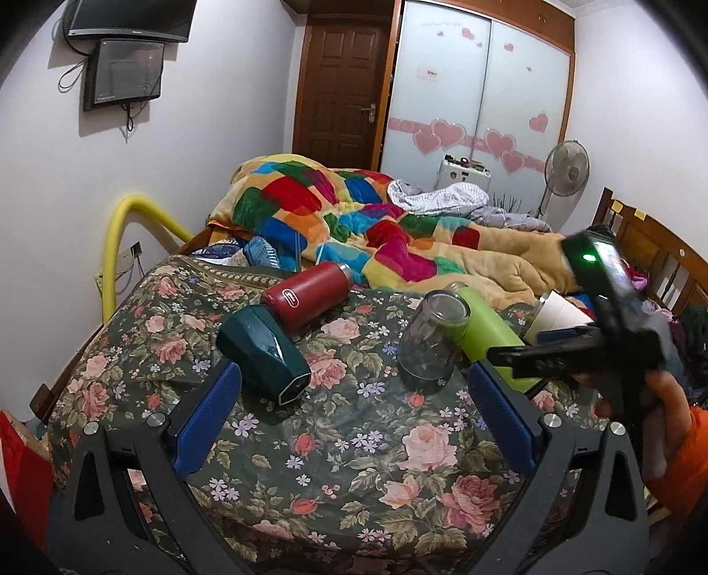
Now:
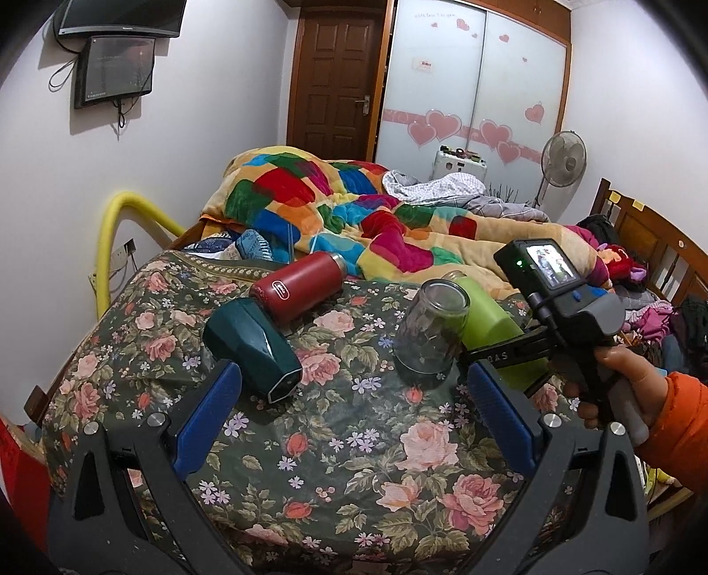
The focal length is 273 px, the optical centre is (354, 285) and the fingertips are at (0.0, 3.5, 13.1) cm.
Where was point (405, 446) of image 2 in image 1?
[406, 447]
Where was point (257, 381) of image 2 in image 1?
[268, 384]
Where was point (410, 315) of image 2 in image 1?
[414, 324]
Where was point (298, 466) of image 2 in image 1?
[306, 465]
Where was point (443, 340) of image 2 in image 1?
[444, 348]
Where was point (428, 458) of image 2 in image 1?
[428, 459]
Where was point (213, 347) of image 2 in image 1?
[226, 351]
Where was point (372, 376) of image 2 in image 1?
[376, 381]
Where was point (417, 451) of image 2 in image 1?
[417, 452]
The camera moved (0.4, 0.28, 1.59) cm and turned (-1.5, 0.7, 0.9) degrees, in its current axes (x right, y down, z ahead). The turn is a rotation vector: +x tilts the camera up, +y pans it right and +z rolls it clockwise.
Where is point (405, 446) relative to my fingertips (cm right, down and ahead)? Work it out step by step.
In image 1: (406, 447)
Lens distortion: too large to triangulate
Estimated depth ≈ 21.4 cm
Right of the camera ≈ 4.6 cm
Down from the camera ≈ 14.8 cm
From the fingertips = (right, down, depth) - fingertips = (4.6, 14.8, 21.4) - (0.0, 3.5, 13.1) = (4.6, 11.3, 8.3) cm
Between the fingers? no
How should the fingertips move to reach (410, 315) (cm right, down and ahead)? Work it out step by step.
In image 1: (414, 324)
Lens distortion: small
Without the rotation = (414, 324) rotated by (1.5, -0.7, -0.9) degrees = (411, 316)
Parallax in x = 411 - 410 = 1 px, too small to triangulate
Estimated depth ≈ 26.9 cm
Right of the camera ≈ 5.7 cm
Down from the camera ≈ 3.1 cm
From the fingertips = (right, down, depth) - fingertips = (5.7, 3.1, 26.9) - (0.0, 3.5, 13.1) = (5.7, -0.4, 13.8) cm
Between the fingers? no
